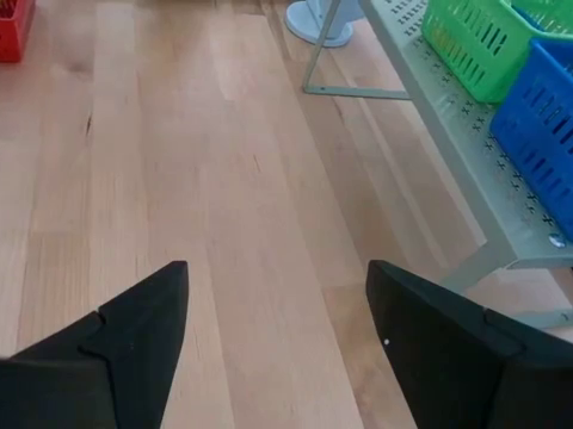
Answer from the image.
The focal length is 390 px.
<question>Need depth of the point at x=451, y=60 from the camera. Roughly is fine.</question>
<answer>30 cm</answer>
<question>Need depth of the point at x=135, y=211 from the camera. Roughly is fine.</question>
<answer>33 cm</answer>
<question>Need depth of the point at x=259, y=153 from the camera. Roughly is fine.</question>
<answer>41 cm</answer>
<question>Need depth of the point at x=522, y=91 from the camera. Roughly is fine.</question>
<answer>24 cm</answer>
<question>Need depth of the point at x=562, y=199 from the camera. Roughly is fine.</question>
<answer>22 cm</answer>
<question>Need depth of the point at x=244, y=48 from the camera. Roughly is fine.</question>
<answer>51 cm</answer>
